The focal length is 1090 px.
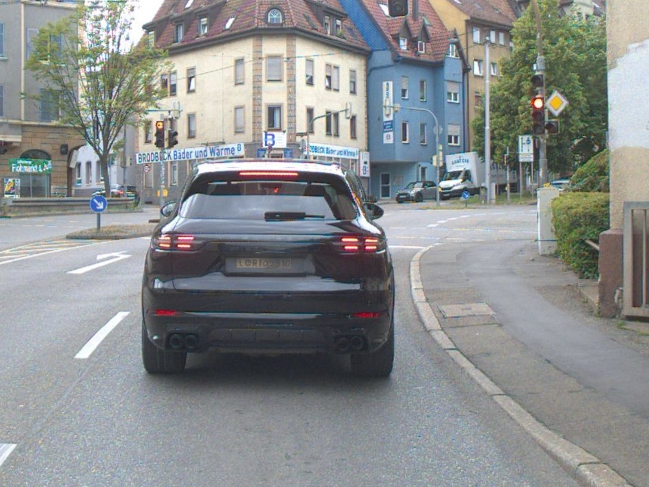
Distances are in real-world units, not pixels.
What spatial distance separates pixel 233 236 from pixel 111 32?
48969mm

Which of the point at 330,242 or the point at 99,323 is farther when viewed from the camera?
the point at 99,323

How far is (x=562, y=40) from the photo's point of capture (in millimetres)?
67884

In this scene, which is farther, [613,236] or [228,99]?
[228,99]

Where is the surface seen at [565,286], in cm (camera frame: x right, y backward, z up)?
(295, -1367, -50)

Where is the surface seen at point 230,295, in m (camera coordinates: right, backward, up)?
(-0.67, -7.68, -0.34)

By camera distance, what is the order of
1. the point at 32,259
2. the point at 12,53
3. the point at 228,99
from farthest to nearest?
the point at 228,99
the point at 12,53
the point at 32,259

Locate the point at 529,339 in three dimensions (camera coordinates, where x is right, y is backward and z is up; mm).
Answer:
(1889, -10286, -845)

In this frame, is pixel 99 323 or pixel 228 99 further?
pixel 228 99

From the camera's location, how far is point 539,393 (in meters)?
7.96

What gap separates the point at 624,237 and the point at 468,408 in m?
4.53

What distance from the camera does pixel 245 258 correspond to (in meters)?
7.77

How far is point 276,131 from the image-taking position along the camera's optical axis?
7375 cm

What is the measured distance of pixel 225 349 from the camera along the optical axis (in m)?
7.89

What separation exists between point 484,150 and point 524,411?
2635 inches

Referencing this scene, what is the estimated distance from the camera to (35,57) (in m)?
55.3

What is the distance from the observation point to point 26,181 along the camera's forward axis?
2384 inches

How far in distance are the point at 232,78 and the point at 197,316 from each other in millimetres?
68781

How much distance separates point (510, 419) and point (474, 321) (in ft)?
14.1

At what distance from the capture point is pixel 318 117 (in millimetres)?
71688

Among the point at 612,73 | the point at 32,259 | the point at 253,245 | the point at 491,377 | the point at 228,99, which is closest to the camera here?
the point at 253,245

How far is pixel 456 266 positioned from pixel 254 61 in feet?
191

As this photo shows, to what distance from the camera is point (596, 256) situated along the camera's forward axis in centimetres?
1378
